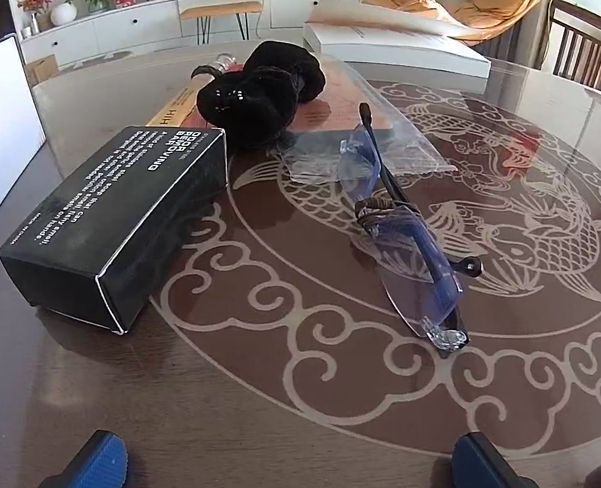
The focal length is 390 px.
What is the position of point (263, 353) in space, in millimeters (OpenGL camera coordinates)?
(-13, -38, -131)

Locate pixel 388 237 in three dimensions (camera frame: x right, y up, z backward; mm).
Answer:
(40, 4, -177)

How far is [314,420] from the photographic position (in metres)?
0.11

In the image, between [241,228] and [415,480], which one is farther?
[241,228]

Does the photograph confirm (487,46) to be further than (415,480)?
Yes

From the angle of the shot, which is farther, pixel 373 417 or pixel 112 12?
pixel 112 12

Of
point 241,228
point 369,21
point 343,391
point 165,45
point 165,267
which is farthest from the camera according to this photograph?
point 165,45

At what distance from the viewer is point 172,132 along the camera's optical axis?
18.1 cm

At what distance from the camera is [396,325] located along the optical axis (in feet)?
0.46

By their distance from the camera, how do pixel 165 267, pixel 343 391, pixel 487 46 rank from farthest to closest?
pixel 487 46 > pixel 165 267 > pixel 343 391

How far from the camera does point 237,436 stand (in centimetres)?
10.8

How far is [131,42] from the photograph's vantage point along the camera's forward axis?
2.32m

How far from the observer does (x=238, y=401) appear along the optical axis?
11.7cm

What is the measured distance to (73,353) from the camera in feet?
0.42

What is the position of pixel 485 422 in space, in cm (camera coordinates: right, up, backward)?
(6.4, -5.7, -11.2)

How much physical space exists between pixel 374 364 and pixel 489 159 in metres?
0.19

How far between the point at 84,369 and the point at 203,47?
0.45 meters

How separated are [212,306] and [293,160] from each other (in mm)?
108

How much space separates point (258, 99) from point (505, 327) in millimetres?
155

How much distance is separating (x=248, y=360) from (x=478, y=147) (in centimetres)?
22.7

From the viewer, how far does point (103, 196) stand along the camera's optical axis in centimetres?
14.2

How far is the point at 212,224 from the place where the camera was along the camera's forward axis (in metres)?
0.18

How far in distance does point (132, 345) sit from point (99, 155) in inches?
3.77
